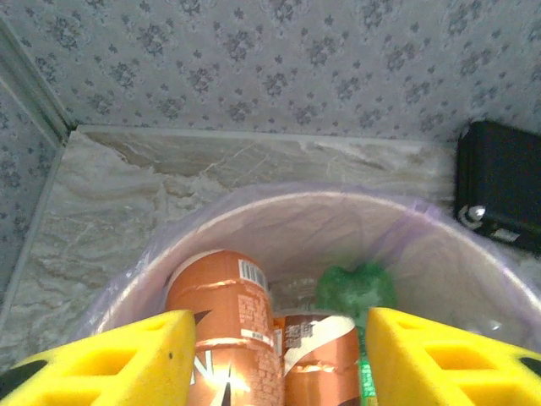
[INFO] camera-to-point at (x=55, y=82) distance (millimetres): 506
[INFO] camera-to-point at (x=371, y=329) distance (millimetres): 87
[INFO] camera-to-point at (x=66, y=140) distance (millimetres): 560
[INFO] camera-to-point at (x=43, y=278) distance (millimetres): 448
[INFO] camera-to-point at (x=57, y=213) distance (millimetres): 493
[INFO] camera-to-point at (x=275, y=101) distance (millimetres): 551
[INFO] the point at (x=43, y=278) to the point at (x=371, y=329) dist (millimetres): 501
